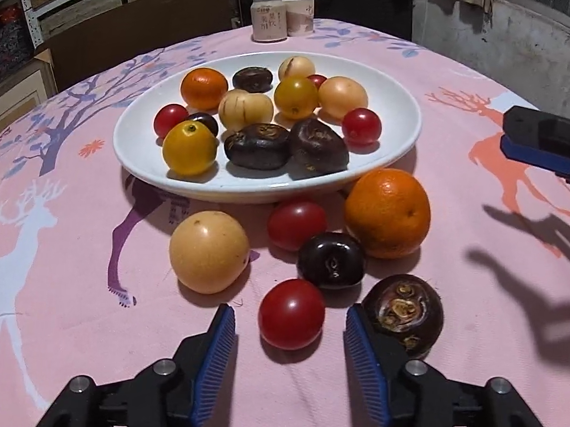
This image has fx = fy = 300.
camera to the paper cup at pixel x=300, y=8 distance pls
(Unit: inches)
approximately 17.2 in
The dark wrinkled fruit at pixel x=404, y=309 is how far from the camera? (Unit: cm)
approximately 11.7 cm
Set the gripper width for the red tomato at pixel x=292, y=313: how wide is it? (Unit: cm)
approximately 2.7 cm
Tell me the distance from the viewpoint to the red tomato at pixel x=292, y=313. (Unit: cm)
approximately 11.5 cm
